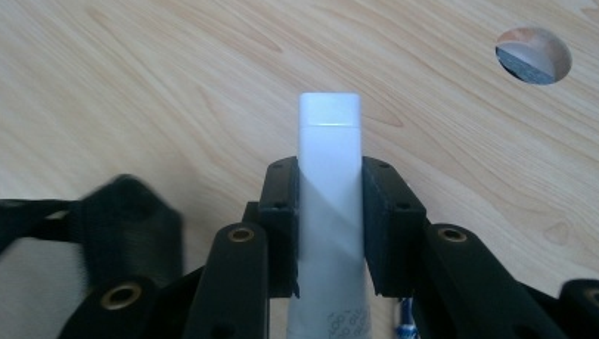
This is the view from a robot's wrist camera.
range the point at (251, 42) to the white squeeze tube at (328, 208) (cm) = 17.4
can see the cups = No.
